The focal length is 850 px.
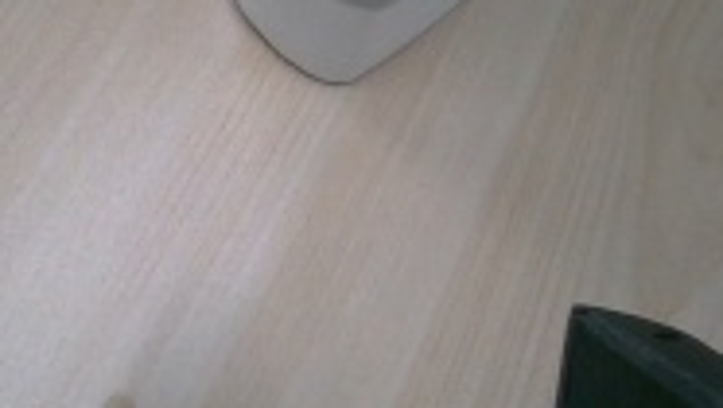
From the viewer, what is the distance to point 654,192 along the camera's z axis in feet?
0.612

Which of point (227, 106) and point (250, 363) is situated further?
point (227, 106)

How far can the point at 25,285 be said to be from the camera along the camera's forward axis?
147 mm

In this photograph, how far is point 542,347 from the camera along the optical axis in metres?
0.166

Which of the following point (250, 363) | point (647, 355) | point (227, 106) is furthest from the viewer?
point (227, 106)

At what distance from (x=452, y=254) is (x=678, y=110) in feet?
0.201

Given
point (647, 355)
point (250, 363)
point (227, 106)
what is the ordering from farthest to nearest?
point (227, 106)
point (250, 363)
point (647, 355)

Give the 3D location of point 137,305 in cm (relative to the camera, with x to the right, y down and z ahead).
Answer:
(-4.1, 1.8, 15.1)

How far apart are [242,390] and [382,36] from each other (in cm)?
7.5

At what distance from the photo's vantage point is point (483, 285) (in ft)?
0.554

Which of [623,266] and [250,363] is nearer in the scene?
[250,363]

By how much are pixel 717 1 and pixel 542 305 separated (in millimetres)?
88

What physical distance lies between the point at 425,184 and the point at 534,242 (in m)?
0.024

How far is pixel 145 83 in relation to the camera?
0.564 ft

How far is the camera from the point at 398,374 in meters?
0.156

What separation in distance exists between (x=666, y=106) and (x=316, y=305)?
0.089 meters

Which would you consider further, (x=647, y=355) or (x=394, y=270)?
(x=394, y=270)

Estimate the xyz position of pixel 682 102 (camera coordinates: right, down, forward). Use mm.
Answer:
(65, -20, 198)

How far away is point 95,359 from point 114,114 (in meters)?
0.051

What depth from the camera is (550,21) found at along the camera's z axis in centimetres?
20.2

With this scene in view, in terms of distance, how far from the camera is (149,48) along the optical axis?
0.176m

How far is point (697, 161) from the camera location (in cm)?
19.2

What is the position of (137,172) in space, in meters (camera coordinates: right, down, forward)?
(-0.044, -0.006, 0.163)
